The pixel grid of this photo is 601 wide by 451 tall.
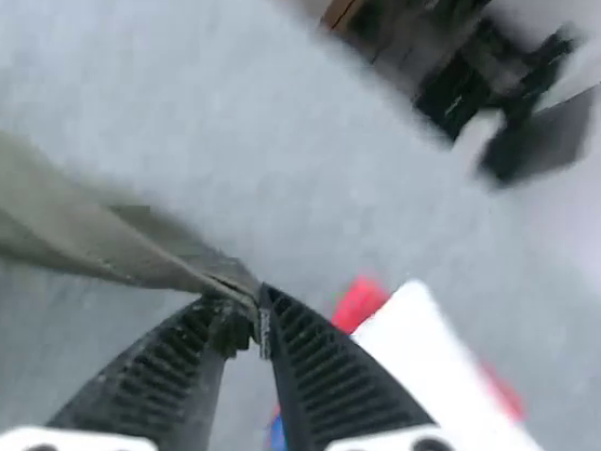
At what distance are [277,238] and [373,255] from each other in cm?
8.0

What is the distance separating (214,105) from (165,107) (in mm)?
36

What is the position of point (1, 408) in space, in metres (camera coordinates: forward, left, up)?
(0.291, 0.179, -0.109)

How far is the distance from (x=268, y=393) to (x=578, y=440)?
27.2 centimetres

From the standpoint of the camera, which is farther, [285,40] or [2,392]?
[285,40]

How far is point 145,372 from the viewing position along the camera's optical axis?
9.3 centimetres

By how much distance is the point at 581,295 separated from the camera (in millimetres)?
448

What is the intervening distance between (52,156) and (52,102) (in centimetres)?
4.0

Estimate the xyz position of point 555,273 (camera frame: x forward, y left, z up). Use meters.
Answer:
(0.443, -0.223, -0.042)

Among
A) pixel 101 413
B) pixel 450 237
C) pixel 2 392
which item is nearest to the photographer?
pixel 101 413

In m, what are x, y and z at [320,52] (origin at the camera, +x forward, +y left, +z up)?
(0.410, -0.017, 0.145)

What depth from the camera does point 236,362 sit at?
34.0cm

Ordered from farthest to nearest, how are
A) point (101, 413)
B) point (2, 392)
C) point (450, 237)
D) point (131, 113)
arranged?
point (450, 237)
point (131, 113)
point (2, 392)
point (101, 413)

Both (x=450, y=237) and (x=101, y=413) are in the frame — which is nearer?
(x=101, y=413)

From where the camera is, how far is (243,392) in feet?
1.112

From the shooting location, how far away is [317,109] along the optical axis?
0.398m

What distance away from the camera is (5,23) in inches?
13.18

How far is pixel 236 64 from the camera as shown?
38.3 cm

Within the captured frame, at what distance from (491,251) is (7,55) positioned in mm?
402

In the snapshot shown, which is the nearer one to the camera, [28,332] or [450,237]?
[28,332]

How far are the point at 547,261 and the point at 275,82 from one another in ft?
0.930

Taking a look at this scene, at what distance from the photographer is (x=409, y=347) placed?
0.356 meters

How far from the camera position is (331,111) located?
403mm
